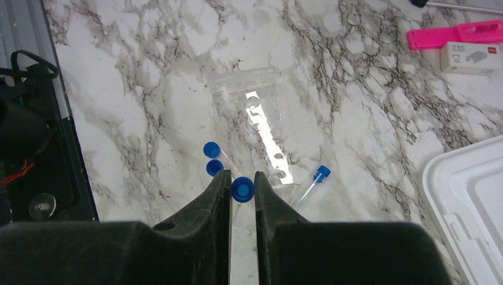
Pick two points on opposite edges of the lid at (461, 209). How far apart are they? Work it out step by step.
Actual size ~ 11.7 cm
Edges: (461, 148), (461, 268)
Size in pixels = 268 - 148 = 120 px
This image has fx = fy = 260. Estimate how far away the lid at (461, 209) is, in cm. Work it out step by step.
Distance from the camera = focal length * actual size / size in pixels = 260 * 11.7 / 120 = 25.4 cm
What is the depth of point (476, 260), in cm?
23.5
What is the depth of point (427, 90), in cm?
29.6
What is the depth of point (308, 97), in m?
0.304
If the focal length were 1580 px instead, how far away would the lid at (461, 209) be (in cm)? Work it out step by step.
Distance from the camera = focal length * actual size / size in pixels = 1580 * 11.7 / 120 = 154.1 cm
